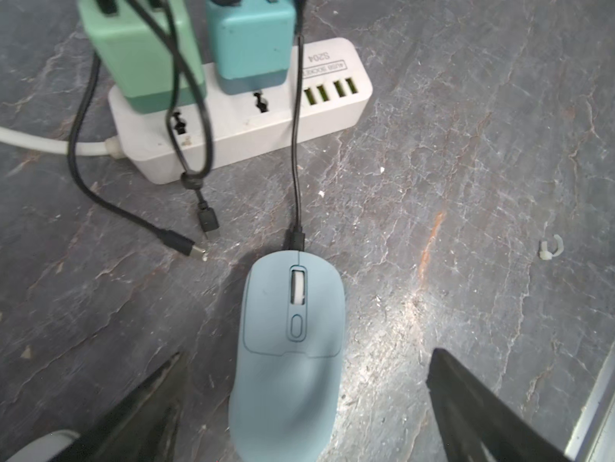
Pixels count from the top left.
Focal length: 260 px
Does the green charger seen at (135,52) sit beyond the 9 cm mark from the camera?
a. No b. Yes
b
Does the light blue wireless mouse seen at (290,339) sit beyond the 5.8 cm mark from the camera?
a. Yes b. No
a
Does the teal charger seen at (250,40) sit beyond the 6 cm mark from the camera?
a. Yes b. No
a
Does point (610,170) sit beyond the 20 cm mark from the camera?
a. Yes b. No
a
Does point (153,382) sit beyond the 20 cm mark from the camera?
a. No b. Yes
a
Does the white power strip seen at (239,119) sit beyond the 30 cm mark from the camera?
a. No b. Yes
a
